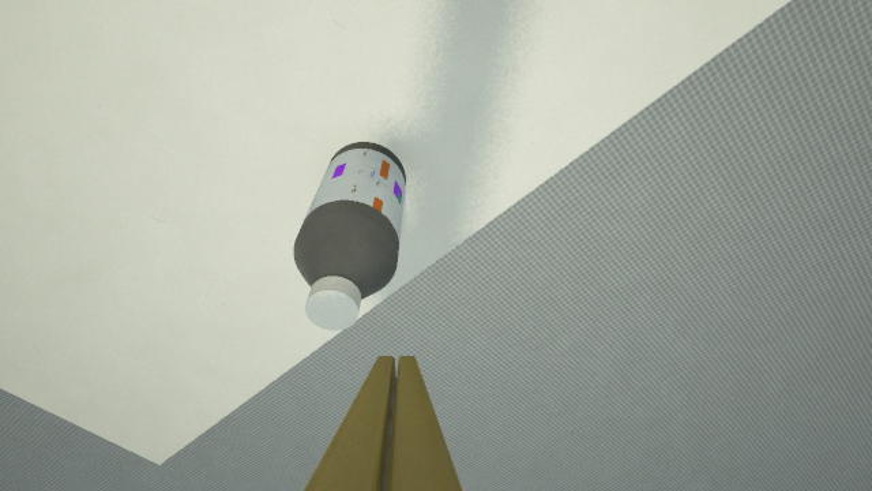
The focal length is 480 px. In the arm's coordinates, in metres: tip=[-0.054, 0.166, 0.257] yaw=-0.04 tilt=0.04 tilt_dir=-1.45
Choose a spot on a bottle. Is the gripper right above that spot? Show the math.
Bottle: at (352, 233)
Where the gripper would land: (421, 67)
Error right in the image ≈ -0.041 m
Error up in the image ≈ -0.067 m
Image right, in the arm's axes = (cos(yaw), sin(yaw)) = (cos(-0.04), sin(-0.04)) = (0.999, -0.040)
Image up, in the arm's axes = (-sin(yaw), cos(yaw)) = (0.040, 0.999)
Move = error right * image right + error up * image up = -0.041 * (0.999, -0.040) + (-0.067) * (0.040, 0.999) = (-0.044, -0.065) m
Target = tip + move = (-0.054, 0.166) + (-0.044, -0.065) = (-0.098, 0.101) m
Distance to move = sqrt((-0.044)^2 + (-0.065)^2) = 0.078 m
Lined up (within 0.02 m)? 0.078 >= 0.02, so no
